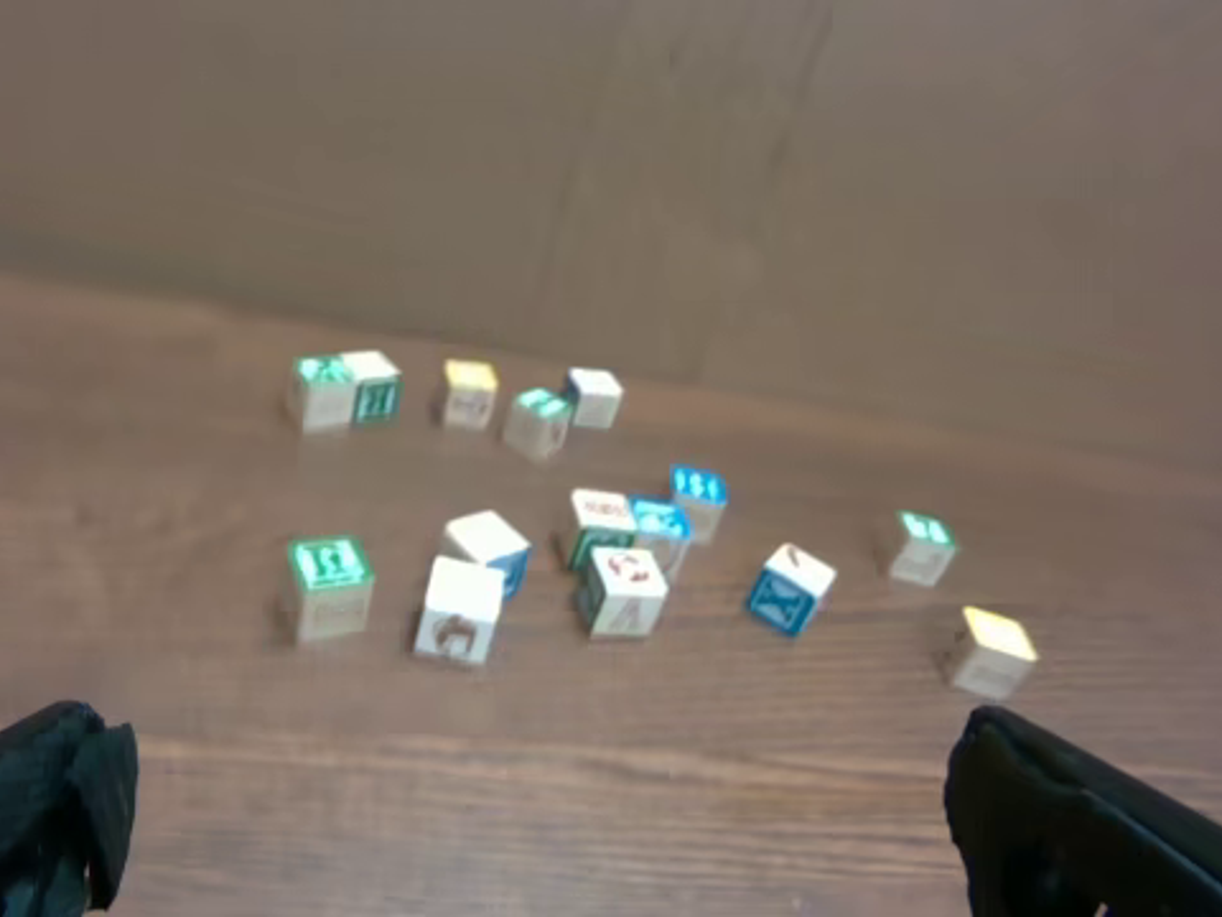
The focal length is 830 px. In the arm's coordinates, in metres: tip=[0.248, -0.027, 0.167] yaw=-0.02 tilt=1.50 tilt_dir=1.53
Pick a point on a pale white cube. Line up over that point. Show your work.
Pale white cube: pixel (459, 612)
Spot straight below the gripper: below the picture
Offset right in the picture ≈ 0.017 m
Offset up in the picture ≈ 0.195 m
Picture right, in the arm's axes = (cos(yaw), sin(yaw)) = (cos(-0.02), sin(-0.02)) = (1.000, -0.020)
Picture up, in the arm's axes = (-sin(yaw), cos(yaw)) = (0.020, 1.000)
Move = offset right * picture right + offset up * picture up = 0.017 * (1.000, -0.020) + 0.195 * (0.020, 1.000) = (0.021, 0.195) m
Goal = tip + move = (0.248, -0.027) + (0.021, 0.195) = (0.269, 0.168) m
Distance to move = sqrt(0.021^2 + 0.195^2) = 0.196 m
Lined up before the move (within 0.02 m)? 0.196 >= 0.02, so no
